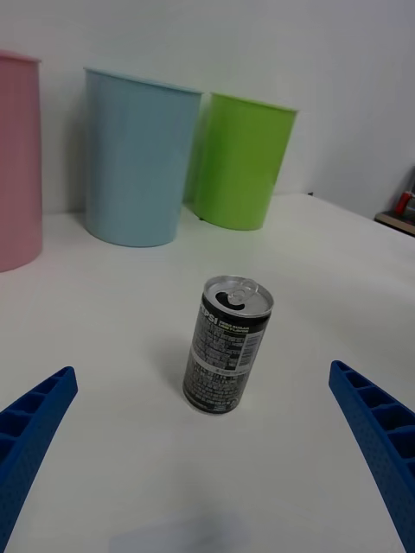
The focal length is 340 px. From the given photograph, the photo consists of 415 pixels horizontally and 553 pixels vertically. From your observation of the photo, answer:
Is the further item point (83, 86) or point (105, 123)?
point (83, 86)

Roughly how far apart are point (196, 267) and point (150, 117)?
0.20 m

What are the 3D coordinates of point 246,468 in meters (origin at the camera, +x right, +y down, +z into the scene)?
(0.029, 0.134, 0.238)

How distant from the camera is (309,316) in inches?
17.01

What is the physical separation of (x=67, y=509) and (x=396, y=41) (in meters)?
1.21

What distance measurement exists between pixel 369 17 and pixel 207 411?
97.2 centimetres

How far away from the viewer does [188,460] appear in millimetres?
236

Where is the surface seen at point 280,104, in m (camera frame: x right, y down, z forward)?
(0.168, -0.393, 0.766)

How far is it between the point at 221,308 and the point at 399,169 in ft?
4.66

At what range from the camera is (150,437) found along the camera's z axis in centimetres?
24.8

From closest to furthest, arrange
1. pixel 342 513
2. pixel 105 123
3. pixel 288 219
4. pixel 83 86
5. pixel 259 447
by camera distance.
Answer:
pixel 342 513
pixel 259 447
pixel 105 123
pixel 83 86
pixel 288 219

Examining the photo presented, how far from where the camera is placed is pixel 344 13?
0.74 metres

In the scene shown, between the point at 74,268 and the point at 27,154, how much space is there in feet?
0.46

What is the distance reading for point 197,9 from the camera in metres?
0.55

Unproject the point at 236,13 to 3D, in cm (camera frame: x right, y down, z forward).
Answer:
(5.3, -46.4, 58.9)

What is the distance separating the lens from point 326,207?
93.2 centimetres

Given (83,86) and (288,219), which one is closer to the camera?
(83,86)

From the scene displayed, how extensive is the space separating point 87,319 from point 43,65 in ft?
1.19

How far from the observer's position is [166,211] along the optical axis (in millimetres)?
509

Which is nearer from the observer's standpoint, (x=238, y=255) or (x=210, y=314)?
(x=210, y=314)

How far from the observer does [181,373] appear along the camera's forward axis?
30.9cm

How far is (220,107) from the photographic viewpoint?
57.7 centimetres

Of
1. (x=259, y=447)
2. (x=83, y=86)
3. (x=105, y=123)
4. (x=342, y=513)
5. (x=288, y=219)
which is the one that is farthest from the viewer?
(x=288, y=219)
